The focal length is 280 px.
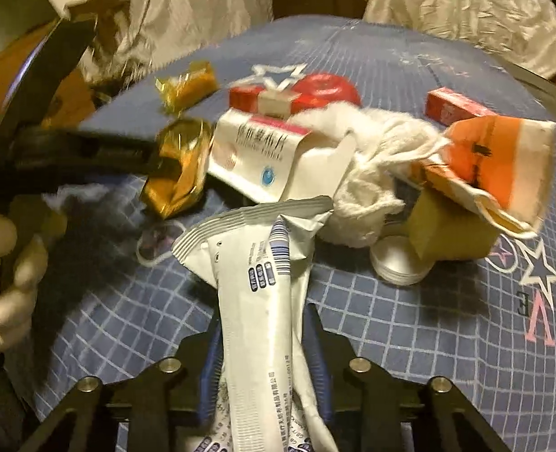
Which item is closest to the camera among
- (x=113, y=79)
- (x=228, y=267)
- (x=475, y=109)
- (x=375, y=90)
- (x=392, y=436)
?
(x=392, y=436)

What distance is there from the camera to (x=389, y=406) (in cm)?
6.0

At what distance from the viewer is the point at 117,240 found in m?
0.186

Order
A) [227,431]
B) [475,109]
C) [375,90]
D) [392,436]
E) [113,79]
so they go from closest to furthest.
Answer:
[392,436]
[227,431]
[475,109]
[375,90]
[113,79]

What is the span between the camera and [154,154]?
151 millimetres

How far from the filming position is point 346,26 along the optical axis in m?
0.718

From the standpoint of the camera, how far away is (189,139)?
193mm

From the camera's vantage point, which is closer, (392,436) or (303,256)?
(392,436)

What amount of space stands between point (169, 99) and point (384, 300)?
1.132 feet

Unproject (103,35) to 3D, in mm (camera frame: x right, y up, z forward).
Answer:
(-820, 947, 907)

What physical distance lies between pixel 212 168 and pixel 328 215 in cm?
9.5

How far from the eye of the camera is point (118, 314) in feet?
0.481

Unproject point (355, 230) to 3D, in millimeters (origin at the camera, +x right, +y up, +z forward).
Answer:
(39, -2, 139)

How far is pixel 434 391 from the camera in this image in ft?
0.207

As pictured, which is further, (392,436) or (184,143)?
(184,143)

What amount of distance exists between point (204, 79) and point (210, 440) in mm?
406

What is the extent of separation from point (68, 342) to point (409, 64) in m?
0.651

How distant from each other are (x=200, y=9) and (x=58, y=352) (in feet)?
4.911

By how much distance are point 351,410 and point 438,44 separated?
980 mm

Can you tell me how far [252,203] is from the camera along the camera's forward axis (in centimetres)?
19.2

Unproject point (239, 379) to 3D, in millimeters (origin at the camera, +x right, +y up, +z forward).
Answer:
(-12, -51, 83)

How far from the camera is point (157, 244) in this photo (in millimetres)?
179

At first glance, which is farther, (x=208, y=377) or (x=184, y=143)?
(x=184, y=143)
